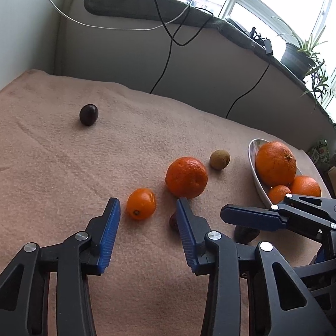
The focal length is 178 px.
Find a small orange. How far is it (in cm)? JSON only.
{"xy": [141, 203], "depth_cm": 13.3}
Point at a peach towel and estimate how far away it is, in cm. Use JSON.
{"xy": [22, 181], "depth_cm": 12.4}
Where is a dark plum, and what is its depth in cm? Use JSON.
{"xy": [88, 114], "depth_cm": 19.0}
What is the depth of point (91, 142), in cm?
18.0
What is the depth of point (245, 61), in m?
0.37
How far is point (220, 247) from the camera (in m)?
0.07
